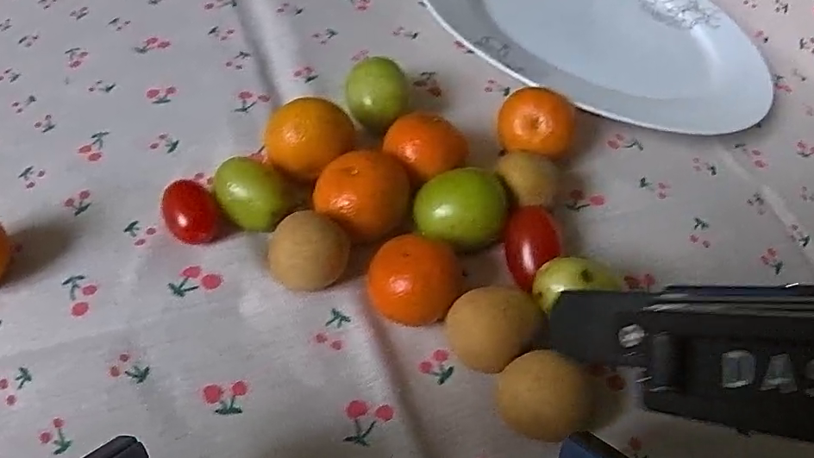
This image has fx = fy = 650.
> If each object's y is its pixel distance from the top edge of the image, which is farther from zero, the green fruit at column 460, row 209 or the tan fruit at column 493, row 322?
the tan fruit
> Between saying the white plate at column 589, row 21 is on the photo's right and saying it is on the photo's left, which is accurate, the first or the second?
the first
